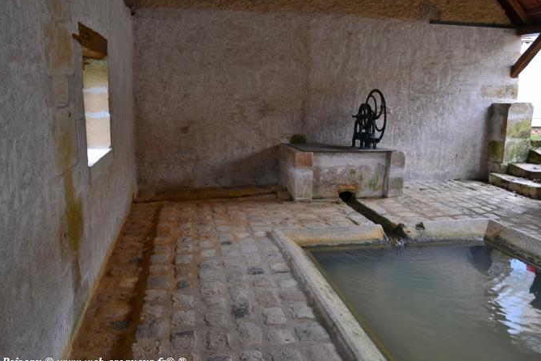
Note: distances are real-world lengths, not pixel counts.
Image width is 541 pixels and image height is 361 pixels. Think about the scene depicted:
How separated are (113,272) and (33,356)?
153 cm

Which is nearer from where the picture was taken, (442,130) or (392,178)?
(392,178)

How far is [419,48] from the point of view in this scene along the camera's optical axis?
6.72 metres

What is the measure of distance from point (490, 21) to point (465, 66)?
33.0 inches

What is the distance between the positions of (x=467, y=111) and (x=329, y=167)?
324 cm

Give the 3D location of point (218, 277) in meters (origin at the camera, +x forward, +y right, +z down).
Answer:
(3.11, -0.40, 0.75)

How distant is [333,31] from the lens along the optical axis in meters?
6.32

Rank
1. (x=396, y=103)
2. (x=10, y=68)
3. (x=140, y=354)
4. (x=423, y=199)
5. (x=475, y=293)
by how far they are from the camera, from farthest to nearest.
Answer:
(x=396, y=103) → (x=423, y=199) → (x=475, y=293) → (x=140, y=354) → (x=10, y=68)

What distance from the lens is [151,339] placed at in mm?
2272

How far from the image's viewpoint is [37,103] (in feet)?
5.96

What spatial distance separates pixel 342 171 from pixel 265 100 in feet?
5.49

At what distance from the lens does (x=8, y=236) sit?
4.75 ft

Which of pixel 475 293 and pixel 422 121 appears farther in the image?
pixel 422 121

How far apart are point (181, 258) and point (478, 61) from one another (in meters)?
6.28

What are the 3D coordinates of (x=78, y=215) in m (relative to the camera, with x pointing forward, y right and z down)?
(2.51, -1.20, 0.22)

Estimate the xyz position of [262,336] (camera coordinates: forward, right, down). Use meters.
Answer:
(2.33, -0.05, 0.90)

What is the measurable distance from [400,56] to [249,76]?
258 centimetres

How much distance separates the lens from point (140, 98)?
5.82 metres

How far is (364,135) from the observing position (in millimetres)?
5861

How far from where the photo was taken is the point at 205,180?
6275 mm

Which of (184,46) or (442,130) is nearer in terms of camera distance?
(184,46)

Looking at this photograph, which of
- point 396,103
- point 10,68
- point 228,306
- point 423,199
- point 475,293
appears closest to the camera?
point 10,68

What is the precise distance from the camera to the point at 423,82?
685cm
